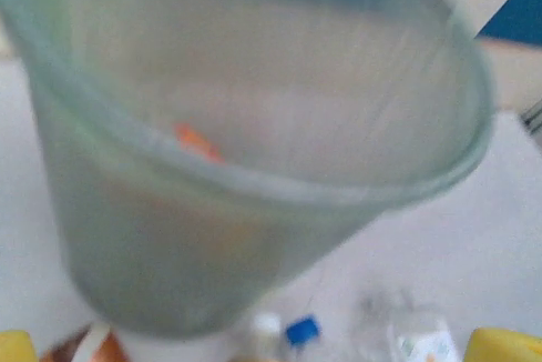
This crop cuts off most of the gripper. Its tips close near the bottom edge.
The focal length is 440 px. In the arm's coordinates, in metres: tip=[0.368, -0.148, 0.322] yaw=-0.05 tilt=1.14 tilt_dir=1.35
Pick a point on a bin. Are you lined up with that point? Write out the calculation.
Bin: pixel (222, 169)
Where the gripper would land if it went straight down: below the image
Offset right in the image: about -0.003 m
Offset up in the image: about 0.065 m
Image right, in the arm's axes = (cos(yaw), sin(yaw)) = (cos(-0.05), sin(-0.05)) = (0.999, -0.050)
Image up, in the arm's axes = (-sin(yaw), cos(yaw)) = (0.050, 0.999)
Move = offset right * image right + offset up * image up = -0.003 * (0.999, -0.050) + 0.065 * (0.050, 0.999) = (0.000, 0.065) m
New position = tip + move = (0.368, -0.148) + (0.000, 0.065) = (0.368, -0.083) m
Length of the move = sqrt(0.000^2 + 0.065^2) = 0.065 m
Lined up (within 0.02 m)? 0.065 >= 0.02, so no
